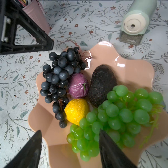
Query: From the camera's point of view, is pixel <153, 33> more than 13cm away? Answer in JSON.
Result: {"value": true}
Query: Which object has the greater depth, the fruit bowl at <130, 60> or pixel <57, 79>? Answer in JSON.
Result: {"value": "fruit bowl at <130, 60>"}
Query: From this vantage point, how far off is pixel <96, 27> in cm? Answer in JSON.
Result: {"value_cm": 34.2}
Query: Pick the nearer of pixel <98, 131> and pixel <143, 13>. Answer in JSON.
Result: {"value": "pixel <98, 131>"}
